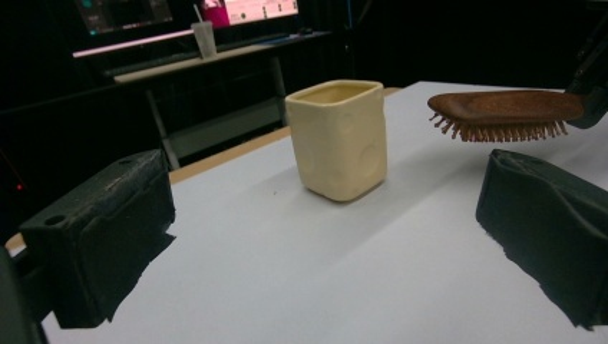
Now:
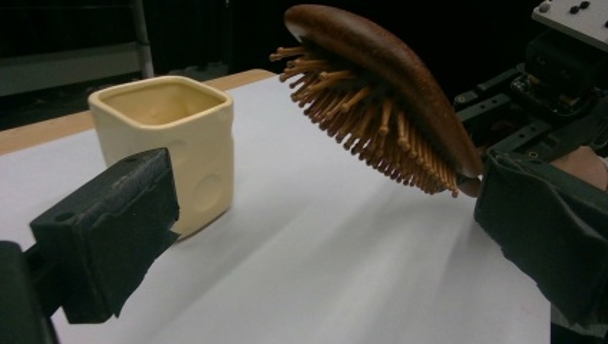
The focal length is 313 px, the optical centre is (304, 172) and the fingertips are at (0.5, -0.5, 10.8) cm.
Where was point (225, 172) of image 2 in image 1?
[381, 144]
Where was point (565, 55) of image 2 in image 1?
out of view
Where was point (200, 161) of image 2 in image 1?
[362, 131]
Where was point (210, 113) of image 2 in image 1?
[368, 94]
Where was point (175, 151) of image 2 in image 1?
[346, 121]
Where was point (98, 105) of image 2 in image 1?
[293, 101]
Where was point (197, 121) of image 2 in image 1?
[360, 99]
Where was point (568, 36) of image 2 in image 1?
out of view
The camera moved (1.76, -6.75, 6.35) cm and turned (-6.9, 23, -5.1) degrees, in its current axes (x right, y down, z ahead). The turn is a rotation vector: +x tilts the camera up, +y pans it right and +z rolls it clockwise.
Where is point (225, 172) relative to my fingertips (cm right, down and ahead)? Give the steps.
Match in image 1: (381, 144)
Lens distortion: small
With the camera's turn undone = (381, 144) rotated by (6.9, -23, 5.1) degrees = (258, 107)
Shift in y = 107 - 172 = -65 px
Pixels from centre = 107 - 172 = -65 px
Depth = (focal length × move down - pixels from centre × move ahead) / shift = (313 × (-6.75) - (-65) × 6.35) / (-65) = (-2112.75 - (-412.75)) / (-65) = -1700 / (-65) = 26.2 cm
Right of the camera = (x - centre x) × depth / focal length = (225 - 304) × 26.2 / 313 = -6.6 cm
Down from the camera = (y - centre y) × depth / focal length = (172 - 172) × 26.2 / 313 = 0.0 cm
From the fingertips = (right, down, depth) - fingertips = (-6.6, 0.0, 26.2) - (0.5, -0.5, 10.8) = (-7.1, 0.5, 15.4) cm
Between the fingers? no
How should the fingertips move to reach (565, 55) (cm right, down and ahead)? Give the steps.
Match in image 1: out of view, so can't triangulate
Estimated depth ≈ 18.7 cm
Right of the camera ≈ 15.8 cm
Down from the camera ≈ -7.1 cm
From the fingertips = (right, down, depth) - fingertips = (15.8, -7.1, 18.7) - (0.5, -0.5, 10.8) = (15.3, -6.6, 7.9) cm
Between the fingers? no
